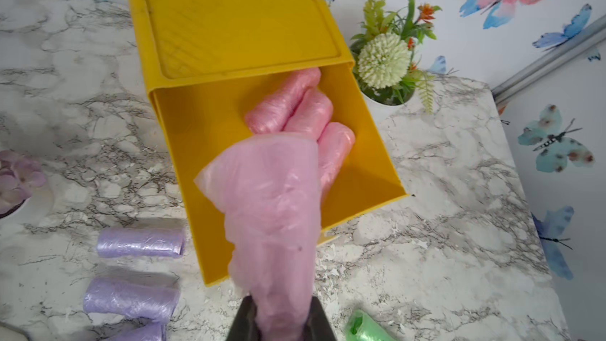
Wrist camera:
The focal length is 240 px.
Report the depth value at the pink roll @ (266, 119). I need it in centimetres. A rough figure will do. 24 centimetres from the camera.
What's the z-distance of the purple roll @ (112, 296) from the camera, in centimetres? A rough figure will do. Looks like 29 centimetres.
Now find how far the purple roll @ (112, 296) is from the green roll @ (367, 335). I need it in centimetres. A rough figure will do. ~33 centimetres
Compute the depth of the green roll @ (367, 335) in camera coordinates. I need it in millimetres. I'd estimate 338 millimetres.
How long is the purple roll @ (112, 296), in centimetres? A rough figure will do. I make the purple roll @ (112, 296) about 10 centimetres.
